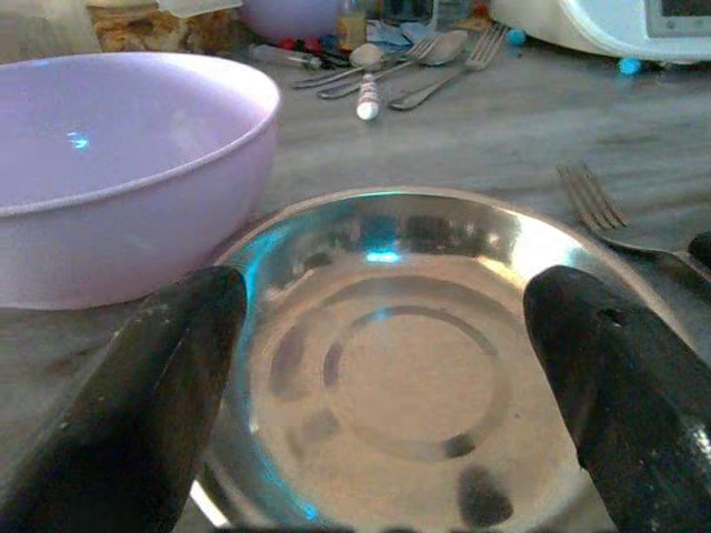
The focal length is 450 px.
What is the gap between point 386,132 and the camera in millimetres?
299

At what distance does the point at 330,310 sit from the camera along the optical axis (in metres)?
0.165

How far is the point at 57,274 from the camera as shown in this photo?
122 millimetres

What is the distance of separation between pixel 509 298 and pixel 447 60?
322 millimetres

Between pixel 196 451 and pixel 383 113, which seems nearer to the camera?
pixel 196 451

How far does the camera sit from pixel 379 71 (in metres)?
0.403

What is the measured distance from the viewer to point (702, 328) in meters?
0.168

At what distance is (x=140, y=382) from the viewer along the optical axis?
59 millimetres

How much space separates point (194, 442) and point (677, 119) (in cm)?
38.9

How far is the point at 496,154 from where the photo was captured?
10.82 inches

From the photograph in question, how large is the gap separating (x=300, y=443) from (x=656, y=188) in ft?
0.777

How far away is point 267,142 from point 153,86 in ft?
0.316

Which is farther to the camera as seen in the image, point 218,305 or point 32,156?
point 32,156

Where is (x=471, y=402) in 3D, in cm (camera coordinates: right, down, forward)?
(3.5, 4.2, 13.8)

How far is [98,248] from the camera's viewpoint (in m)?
0.120

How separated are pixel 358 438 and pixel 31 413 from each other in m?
0.100

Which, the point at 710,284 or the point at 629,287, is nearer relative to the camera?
the point at 629,287

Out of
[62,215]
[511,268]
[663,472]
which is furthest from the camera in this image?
[511,268]

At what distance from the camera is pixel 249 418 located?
13.3 cm

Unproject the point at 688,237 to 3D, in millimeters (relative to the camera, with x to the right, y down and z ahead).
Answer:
(157, -14, 210)

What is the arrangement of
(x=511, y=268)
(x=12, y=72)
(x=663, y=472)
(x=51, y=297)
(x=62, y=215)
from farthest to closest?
(x=12, y=72), (x=511, y=268), (x=51, y=297), (x=62, y=215), (x=663, y=472)

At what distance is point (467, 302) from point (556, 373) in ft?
0.266

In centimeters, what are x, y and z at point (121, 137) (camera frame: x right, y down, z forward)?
(-11.1, -6.1, 20.7)
